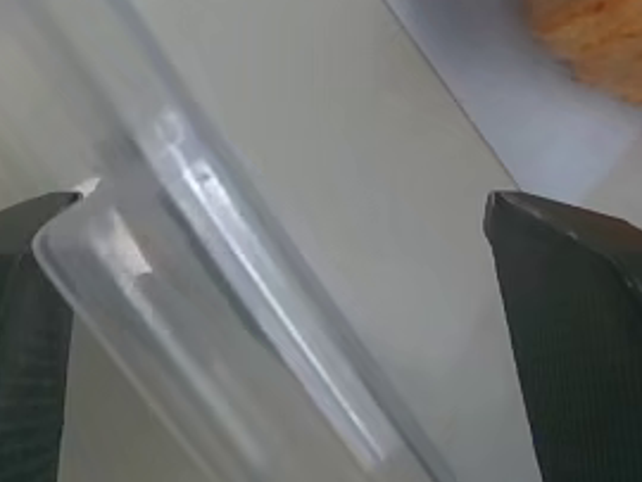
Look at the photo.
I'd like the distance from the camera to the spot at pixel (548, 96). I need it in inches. 6.7 in.
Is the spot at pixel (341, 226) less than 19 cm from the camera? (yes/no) Yes.
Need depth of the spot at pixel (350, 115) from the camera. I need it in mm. 152 mm.
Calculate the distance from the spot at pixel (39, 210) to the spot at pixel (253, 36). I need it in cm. 6.3 cm.
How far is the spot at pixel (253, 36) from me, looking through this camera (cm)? 15.1 cm.
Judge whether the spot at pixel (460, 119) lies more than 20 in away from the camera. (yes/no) No.
